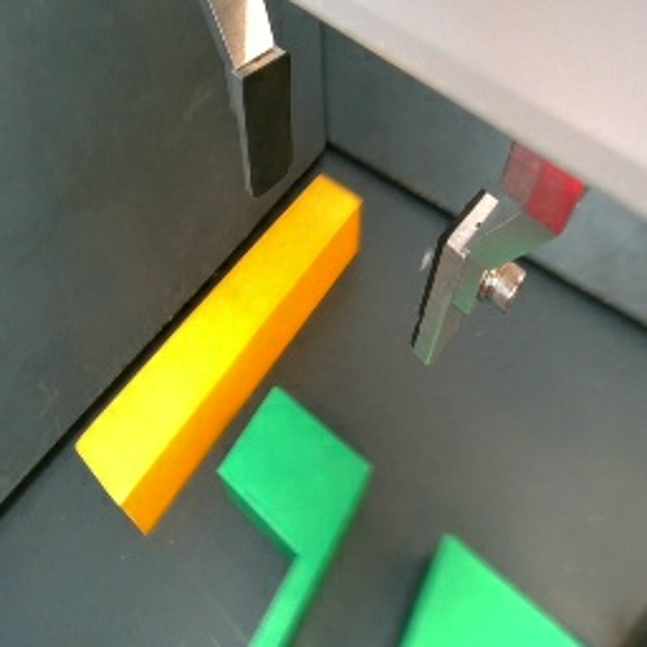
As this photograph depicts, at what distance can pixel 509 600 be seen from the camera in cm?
16.7

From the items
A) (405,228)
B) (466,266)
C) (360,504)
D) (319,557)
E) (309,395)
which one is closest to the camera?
(466,266)

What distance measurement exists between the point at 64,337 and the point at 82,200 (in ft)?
0.194

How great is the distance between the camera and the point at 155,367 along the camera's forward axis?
0.692 ft

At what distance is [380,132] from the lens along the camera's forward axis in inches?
13.17

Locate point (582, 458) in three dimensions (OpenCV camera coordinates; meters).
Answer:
(0.154, 0.057, 0.226)

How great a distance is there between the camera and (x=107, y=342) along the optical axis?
0.786 feet

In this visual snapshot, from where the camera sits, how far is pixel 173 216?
26.2cm

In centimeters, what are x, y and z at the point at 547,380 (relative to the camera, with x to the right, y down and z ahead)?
(14.7, 2.6, 25.0)

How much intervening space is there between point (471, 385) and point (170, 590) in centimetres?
19.2

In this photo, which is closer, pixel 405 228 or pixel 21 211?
pixel 21 211

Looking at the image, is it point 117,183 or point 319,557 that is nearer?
point 319,557

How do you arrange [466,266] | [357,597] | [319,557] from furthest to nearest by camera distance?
[357,597]
[319,557]
[466,266]

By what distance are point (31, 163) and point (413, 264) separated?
0.779 ft

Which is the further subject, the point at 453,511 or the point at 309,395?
the point at 309,395

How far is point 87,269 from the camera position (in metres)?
0.227

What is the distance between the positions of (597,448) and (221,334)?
22.4 centimetres

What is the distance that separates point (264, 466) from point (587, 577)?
0.168m

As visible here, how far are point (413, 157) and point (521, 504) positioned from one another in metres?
0.210

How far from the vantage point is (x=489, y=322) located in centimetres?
27.1

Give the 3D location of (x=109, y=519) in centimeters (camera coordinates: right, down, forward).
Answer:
(-11.1, 7.8, 21.1)

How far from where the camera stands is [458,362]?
25.6 cm

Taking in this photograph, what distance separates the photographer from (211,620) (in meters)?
0.189
